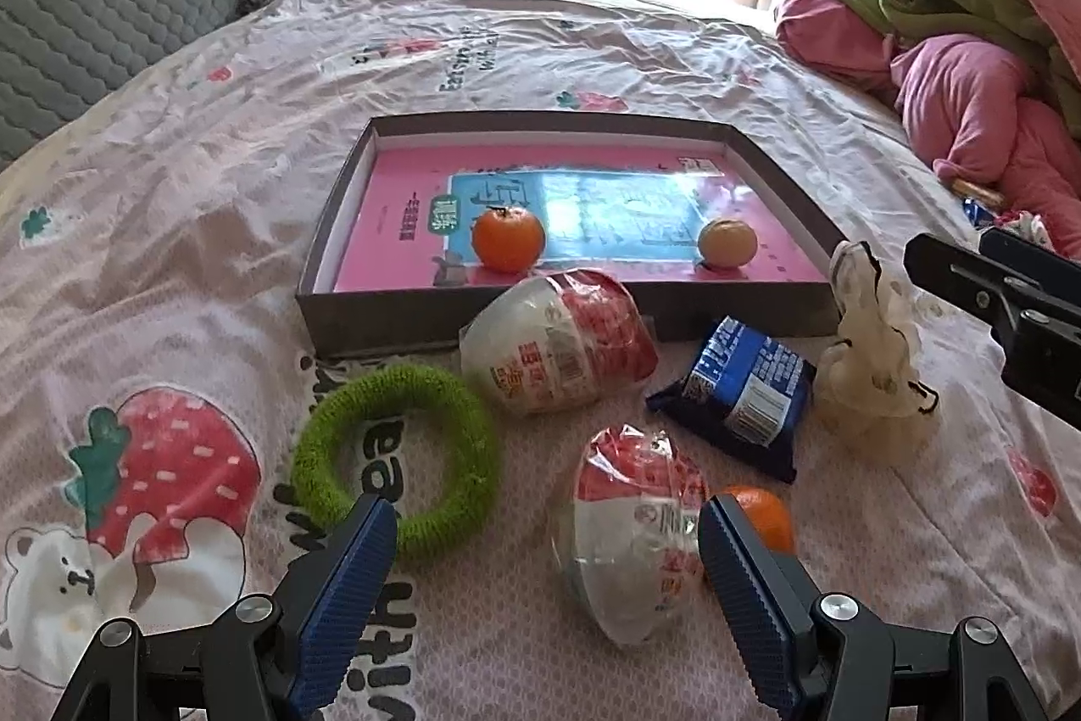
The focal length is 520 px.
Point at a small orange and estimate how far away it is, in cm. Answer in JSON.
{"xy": [506, 236], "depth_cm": 25.9}
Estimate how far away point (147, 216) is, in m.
0.281
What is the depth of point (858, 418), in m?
0.196
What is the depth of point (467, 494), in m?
0.170
